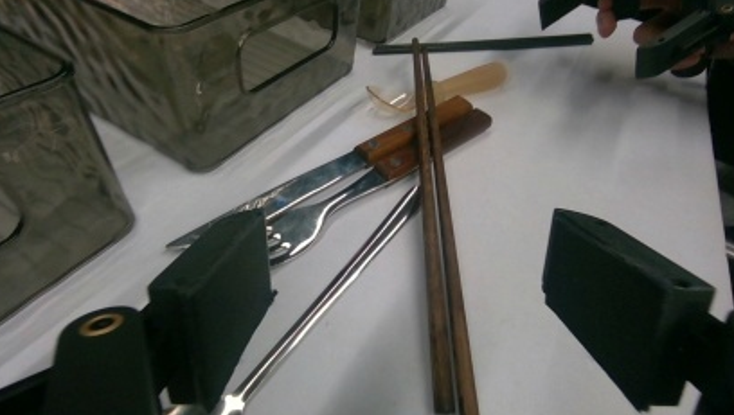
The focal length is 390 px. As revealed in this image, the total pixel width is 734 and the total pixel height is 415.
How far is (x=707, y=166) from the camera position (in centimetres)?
27.0

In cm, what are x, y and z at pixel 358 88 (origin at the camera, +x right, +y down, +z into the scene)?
(-0.6, -8.4, 27.4)

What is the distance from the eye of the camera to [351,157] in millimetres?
217

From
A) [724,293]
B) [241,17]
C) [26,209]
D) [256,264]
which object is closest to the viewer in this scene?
[256,264]

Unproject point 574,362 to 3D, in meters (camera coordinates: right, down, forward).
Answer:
(0.086, 0.064, 0.160)

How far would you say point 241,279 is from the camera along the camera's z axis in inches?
3.22

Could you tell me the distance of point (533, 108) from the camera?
0.288 metres

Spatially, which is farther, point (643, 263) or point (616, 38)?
point (616, 38)

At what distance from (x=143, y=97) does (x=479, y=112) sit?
7.63 inches

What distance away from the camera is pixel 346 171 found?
0.687 ft

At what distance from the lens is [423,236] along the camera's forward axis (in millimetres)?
189

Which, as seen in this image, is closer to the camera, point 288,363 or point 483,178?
point 288,363

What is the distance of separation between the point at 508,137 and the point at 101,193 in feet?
0.752

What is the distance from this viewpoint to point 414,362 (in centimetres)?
15.1

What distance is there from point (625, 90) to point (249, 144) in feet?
1.030

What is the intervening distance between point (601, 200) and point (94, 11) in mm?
270

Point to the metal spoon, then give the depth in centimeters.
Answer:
(335, 290), 16.7 centimeters

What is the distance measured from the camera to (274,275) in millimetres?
168
